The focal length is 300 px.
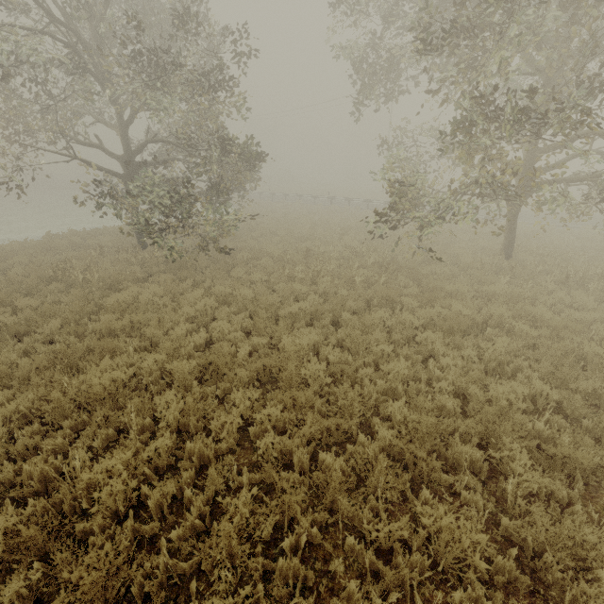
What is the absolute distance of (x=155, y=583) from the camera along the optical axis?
9.62ft

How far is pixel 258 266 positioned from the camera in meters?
12.1

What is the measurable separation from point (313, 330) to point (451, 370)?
3.09 m

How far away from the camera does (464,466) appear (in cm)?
424

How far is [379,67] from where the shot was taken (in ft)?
39.2

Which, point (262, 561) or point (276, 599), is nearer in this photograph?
point (276, 599)

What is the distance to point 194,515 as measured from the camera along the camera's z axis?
3.59m

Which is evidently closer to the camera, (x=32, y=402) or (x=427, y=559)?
(x=427, y=559)

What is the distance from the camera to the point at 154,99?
30.5 feet

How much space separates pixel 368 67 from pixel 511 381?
40.9ft

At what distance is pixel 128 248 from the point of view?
14.2m

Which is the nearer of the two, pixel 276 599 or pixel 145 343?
pixel 276 599

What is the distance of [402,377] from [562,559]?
9.53 feet

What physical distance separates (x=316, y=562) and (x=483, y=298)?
9.06 m

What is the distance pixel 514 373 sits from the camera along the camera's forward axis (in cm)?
632

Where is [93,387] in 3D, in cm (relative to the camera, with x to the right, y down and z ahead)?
(-343, 141, 498)

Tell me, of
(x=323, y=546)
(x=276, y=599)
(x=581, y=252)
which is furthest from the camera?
(x=581, y=252)

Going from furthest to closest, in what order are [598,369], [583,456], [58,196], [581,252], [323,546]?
[58,196], [581,252], [598,369], [583,456], [323,546]

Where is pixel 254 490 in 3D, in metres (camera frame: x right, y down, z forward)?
(-0.56, 2.20, 3.52)

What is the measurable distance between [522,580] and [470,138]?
780 cm

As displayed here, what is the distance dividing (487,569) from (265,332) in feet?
17.0

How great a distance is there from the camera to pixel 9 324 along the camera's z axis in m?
7.49

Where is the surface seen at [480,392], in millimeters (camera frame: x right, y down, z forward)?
(3153, 1589, 5324)
